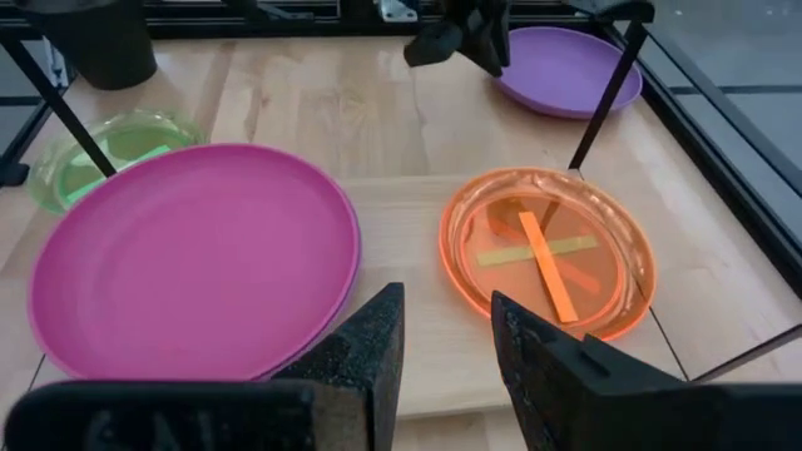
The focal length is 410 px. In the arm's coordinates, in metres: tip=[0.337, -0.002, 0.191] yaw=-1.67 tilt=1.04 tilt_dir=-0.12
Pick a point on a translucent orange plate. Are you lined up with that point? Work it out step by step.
Translucent orange plate: at (589, 274)
Where the gripper would land if lowered straight down: (414, 447)
Error right in the picture ~ 0.127 m
Error up in the picture ~ 0.105 m
Picture right, in the arm's axes = (cos(yaw), sin(yaw)) = (cos(-1.67), sin(-1.67)) = (-0.099, -0.995)
Picture up, in the arm's axes = (-sin(yaw), cos(yaw)) = (0.995, -0.099)
Move = error right * picture right + error up * picture up = 0.127 * (-0.099, -0.995) + 0.105 * (0.995, -0.099) = (0.092, -0.137) m
Target = tip + move = (0.337, -0.002) + (0.092, -0.137) = (0.429, -0.139) m
Length of the move = sqrt(0.092**2 + (-0.137)**2) = 0.165 m
Lined up (within 0.02 m)? 0.165 >= 0.02, so no
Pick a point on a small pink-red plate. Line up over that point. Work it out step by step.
Small pink-red plate: at (196, 268)
Where the gripper would land if lowered straight down: (414, 447)
Error right in the picture ~ -0.150 m
Error up in the picture ~ 0.098 m
Picture right, in the arm's axes = (cos(yaw), sin(yaw)) = (cos(-1.67), sin(-1.67)) = (-0.099, -0.995)
Picture up, in the arm's axes = (-sin(yaw), cos(yaw)) = (0.995, -0.099)
Move = error right * picture right + error up * picture up = -0.150 * (-0.099, -0.995) + 0.098 * (0.995, -0.099) = (0.112, 0.140) m
Target = tip + move = (0.337, -0.002) + (0.112, 0.140) = (0.449, 0.138) m
Length of the move = sqrt(0.112**2 + 0.140**2) = 0.179 m
Lined up to begin with (within 0.02 m)? 0.179 >= 0.02, so no
